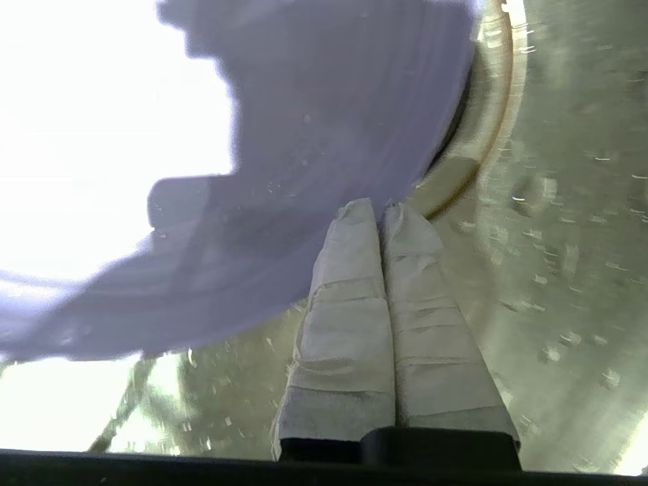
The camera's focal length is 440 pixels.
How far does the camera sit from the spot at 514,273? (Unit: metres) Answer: Around 0.178 m.
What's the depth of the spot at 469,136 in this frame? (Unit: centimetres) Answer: The depth is 16.0 cm.
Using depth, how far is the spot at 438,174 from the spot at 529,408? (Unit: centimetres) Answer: Estimated: 12.1 cm.
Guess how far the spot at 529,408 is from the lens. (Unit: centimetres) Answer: Estimated at 19.9 cm.
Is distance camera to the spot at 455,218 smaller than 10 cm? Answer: no
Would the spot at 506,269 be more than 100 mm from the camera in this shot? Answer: yes
